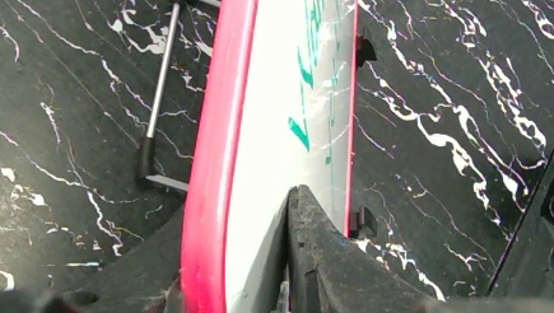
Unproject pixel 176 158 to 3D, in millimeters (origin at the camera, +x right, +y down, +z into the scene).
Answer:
(-65, 1, 357)

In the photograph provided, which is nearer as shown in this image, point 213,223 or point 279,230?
point 213,223

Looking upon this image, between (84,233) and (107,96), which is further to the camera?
(107,96)

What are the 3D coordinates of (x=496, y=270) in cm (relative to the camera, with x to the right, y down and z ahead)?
(18.1, 9.4, 46.5)

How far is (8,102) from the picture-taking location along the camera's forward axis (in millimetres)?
315

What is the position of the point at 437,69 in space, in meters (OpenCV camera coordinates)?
(0.148, -0.081, 0.511)

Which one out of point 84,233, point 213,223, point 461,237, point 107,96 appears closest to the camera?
point 213,223

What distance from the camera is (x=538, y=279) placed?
0.485 meters

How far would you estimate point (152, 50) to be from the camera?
0.373 meters

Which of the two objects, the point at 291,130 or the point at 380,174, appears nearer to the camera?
the point at 291,130

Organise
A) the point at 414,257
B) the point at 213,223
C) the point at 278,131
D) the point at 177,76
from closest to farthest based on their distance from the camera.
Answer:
1. the point at 213,223
2. the point at 278,131
3. the point at 177,76
4. the point at 414,257

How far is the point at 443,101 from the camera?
501mm

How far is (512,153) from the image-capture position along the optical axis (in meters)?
0.525

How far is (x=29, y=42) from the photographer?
1.091 ft

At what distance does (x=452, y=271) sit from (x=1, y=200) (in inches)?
12.94

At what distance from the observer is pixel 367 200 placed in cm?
42.3

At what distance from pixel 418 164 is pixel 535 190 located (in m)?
0.143

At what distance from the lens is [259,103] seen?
100 millimetres

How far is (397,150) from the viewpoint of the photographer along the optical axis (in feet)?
1.489

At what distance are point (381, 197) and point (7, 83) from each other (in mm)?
275

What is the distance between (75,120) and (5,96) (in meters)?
0.042

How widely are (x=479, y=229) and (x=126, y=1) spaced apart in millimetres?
336

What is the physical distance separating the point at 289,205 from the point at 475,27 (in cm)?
50.3
